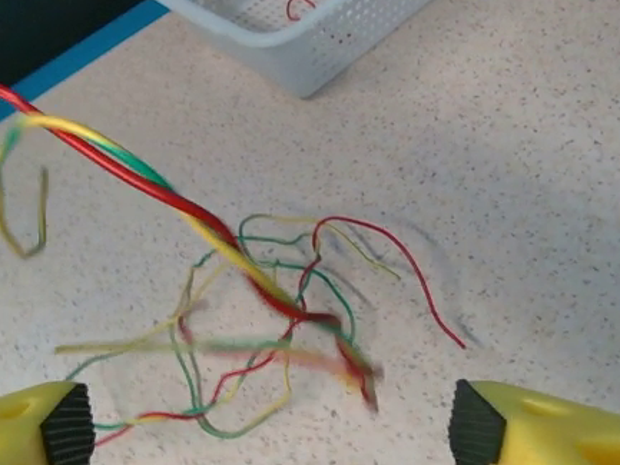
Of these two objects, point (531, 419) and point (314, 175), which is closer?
point (531, 419)

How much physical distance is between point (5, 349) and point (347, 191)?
30.8cm

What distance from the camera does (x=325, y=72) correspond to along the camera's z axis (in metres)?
0.508

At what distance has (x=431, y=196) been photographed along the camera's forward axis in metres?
0.438

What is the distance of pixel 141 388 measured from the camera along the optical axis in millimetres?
397

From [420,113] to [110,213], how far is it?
11.47 inches

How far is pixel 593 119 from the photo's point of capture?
446mm

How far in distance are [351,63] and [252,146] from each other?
12.7cm

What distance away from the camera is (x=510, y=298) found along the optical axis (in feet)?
1.244

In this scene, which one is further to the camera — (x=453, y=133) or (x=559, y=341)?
(x=453, y=133)

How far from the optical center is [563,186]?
0.418 meters

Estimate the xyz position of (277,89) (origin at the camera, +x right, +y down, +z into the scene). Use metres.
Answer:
(-0.033, -0.142, 0.550)

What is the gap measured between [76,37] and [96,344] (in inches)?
18.43

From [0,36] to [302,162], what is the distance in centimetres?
44.8

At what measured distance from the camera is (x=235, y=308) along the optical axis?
1.373 ft

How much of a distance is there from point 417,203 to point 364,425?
0.170m

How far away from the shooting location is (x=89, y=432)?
101 millimetres

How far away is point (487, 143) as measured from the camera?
455 millimetres

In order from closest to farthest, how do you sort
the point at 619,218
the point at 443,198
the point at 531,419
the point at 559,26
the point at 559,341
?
the point at 531,419
the point at 559,341
the point at 619,218
the point at 443,198
the point at 559,26

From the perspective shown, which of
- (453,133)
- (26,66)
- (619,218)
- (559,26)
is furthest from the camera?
(26,66)

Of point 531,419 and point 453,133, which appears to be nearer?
point 531,419

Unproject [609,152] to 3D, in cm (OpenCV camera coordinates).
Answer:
(21.9, -5.9, 42.6)

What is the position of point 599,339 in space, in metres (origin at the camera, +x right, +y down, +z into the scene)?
(0.173, 0.064, 0.353)
